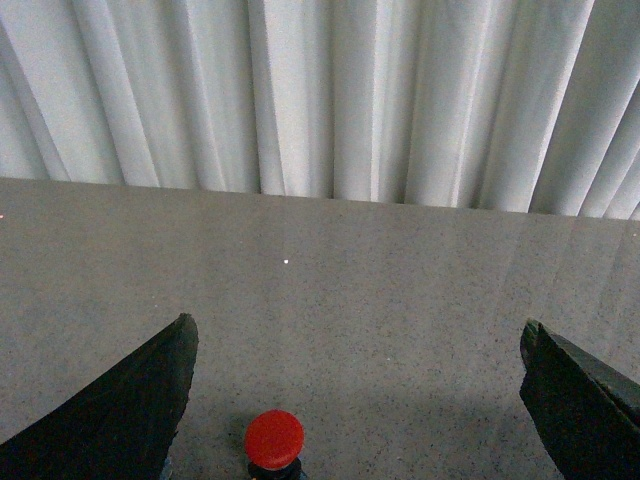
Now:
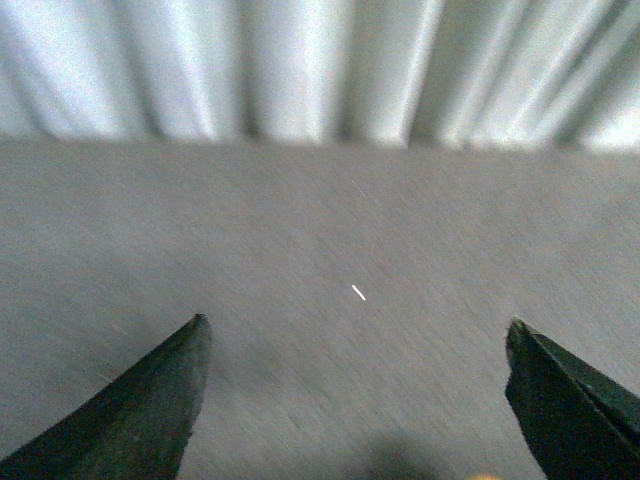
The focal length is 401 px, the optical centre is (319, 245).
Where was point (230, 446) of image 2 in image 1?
[427, 378]
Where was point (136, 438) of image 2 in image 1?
on the gripper
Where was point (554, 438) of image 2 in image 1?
on the gripper
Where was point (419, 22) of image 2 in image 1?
[548, 117]
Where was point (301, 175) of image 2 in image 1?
[449, 228]
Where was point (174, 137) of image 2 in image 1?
[349, 201]
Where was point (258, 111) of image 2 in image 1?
[414, 184]
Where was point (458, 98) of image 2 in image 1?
[579, 174]
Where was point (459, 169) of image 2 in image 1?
[583, 231]
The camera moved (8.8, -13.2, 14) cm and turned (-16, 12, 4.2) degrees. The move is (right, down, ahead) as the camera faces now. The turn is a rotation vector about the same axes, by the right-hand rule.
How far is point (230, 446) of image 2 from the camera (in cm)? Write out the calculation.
Match in image 1: (427, 378)
Lens distortion: small
Corrected for the turn = (427, 378) rotated by (16, -12, -4.2) degrees = (342, 254)
Parallax in y = 254 − 446 = -192 px
Pixels from centre = 254 − 245 = 9 px
Depth = (focal length × move down − pixels from centre × move ahead) / parallax = (401 × (-13.2) − 9 × 14) / (-192) = (-5293.2 − 126) / (-192) = -5419.2 / (-192) = 28.2 cm
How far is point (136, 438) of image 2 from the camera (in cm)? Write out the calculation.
Match in image 1: it moves with the camera, so can't triangulate
Estimated depth ≈ 6.8 cm
